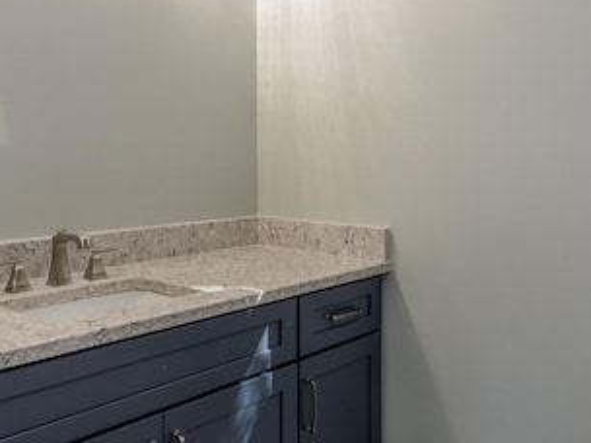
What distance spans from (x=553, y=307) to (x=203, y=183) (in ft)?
3.93

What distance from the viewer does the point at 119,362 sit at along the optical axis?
121 centimetres

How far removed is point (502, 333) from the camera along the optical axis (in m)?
1.71

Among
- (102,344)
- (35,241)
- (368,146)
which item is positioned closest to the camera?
(102,344)

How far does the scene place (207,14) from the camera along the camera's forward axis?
2.11 metres

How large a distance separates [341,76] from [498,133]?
0.59 m

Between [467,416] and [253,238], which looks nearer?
[467,416]

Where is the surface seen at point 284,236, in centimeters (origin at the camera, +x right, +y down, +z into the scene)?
(-4, 5, 222)

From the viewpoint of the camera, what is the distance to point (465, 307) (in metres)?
1.78

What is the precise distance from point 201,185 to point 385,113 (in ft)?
2.27

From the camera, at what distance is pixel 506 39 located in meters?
1.66

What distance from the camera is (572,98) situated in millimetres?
1556

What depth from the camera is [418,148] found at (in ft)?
6.10

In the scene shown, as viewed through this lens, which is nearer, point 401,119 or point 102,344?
point 102,344

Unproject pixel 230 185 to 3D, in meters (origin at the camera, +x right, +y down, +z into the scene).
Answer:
(-0.24, -0.14, 2.23)

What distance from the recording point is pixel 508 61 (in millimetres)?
1658

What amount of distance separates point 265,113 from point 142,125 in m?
0.53

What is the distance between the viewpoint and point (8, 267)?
161cm

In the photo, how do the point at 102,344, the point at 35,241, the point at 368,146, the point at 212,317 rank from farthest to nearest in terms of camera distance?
1. the point at 368,146
2. the point at 35,241
3. the point at 212,317
4. the point at 102,344

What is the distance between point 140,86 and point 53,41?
32cm

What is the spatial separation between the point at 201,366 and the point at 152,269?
0.56 m

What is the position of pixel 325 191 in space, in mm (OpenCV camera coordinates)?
(106, -107, 2109)

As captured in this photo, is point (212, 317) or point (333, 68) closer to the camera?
point (212, 317)
